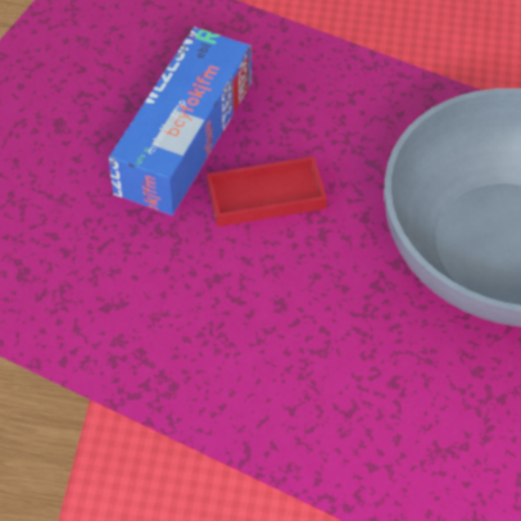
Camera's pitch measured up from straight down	34 degrees
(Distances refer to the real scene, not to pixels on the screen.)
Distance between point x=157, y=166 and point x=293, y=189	96 millimetres
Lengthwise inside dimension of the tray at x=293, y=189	68 millimetres
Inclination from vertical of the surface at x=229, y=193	90 degrees
